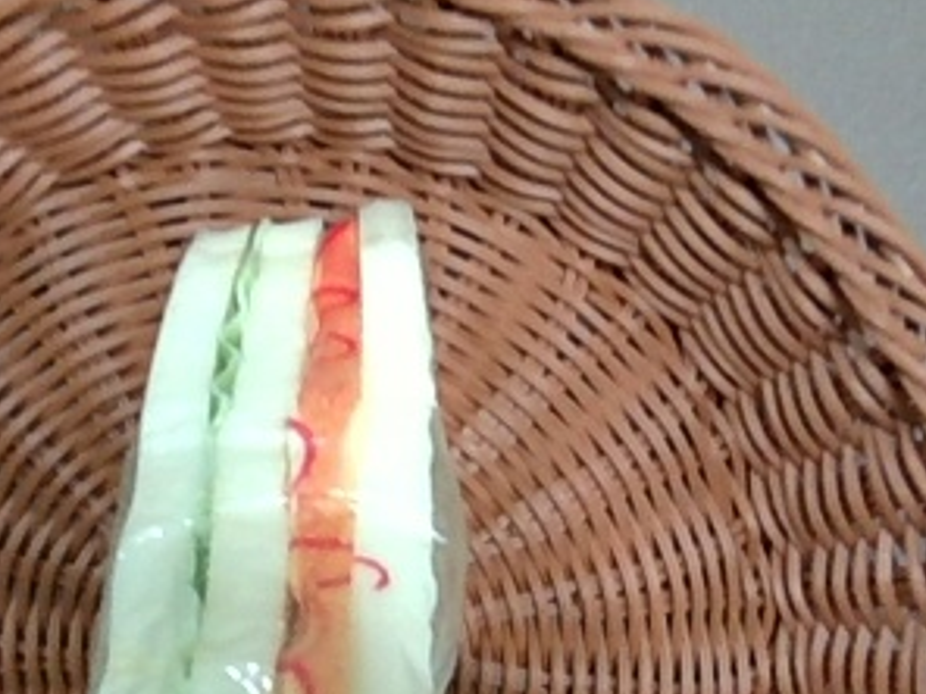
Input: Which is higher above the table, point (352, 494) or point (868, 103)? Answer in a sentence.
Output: Of point (352, 494) and point (868, 103), point (352, 494) is higher.
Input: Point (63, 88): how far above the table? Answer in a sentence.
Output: Relative to the table, the height of point (63, 88) is 3.8 centimeters.
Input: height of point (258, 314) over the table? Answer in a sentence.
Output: Measured up from the table, point (258, 314) is at 5.5 centimeters.
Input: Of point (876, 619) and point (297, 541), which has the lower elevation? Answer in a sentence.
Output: The one that's lower is point (876, 619).
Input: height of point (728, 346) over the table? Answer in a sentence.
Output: Measured up from the table, point (728, 346) is at 2.4 centimeters.
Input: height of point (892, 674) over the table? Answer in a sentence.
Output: Relative to the table, the height of point (892, 674) is 4.1 centimeters.
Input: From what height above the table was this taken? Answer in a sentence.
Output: The lens's height over the table is 27.8 centimeters.
